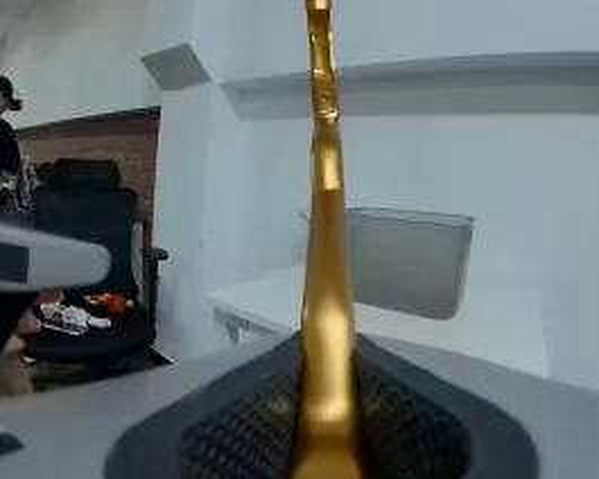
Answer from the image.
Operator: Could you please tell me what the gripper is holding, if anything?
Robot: Nothing that can be seen
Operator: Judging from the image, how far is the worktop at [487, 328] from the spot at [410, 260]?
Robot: 242 millimetres
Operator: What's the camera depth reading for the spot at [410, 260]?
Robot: 809 millimetres
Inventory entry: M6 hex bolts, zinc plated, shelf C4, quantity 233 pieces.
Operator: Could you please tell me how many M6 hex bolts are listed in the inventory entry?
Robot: The entry lists 233 pieces.
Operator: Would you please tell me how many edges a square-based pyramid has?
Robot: Eight edges
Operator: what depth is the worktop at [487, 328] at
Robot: 734 millimetres
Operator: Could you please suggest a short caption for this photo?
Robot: Wrist-camera view of a white-walled room
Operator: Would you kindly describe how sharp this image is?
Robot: The image is rather soft and low in resolution, with little fine detail.
